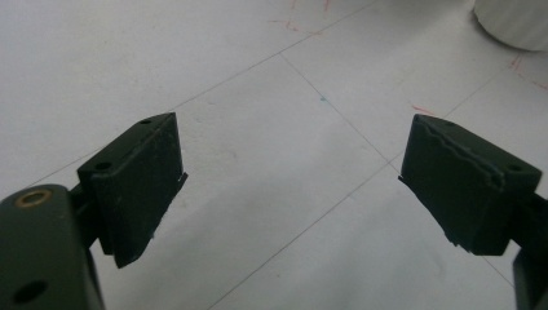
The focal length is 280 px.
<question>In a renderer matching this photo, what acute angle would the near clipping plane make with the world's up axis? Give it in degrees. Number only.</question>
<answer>64</answer>
